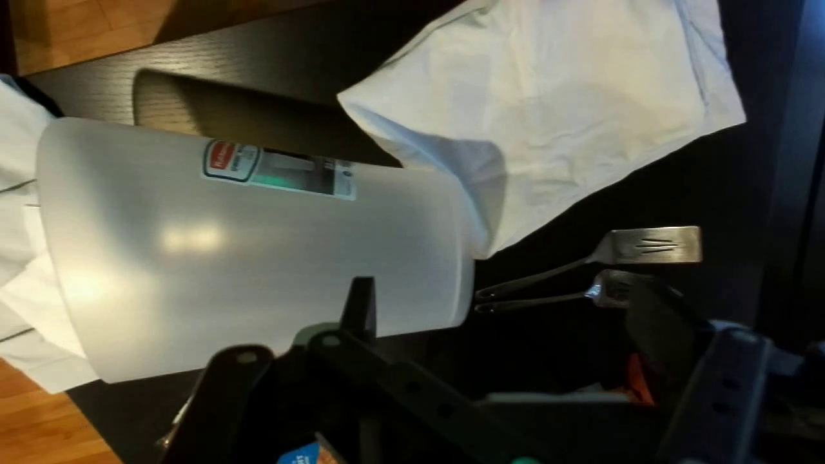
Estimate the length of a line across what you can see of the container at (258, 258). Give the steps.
Actual size ~ 33.2 cm
Opposite edges: (44, 243), (470, 306)
Size in pixels = sqrt((470 - 44)**2 + (306 - 243)**2) = 431 px
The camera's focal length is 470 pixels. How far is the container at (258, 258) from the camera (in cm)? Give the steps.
Distance = focal length * actual size / size in pixels = 470 * 33.2 / 431 = 36.2 cm
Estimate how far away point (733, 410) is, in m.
0.08
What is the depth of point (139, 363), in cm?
38.2
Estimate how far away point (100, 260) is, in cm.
33.6
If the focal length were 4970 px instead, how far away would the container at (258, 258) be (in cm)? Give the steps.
Distance = focal length * actual size / size in pixels = 4970 * 33.2 / 431 = 382.8 cm
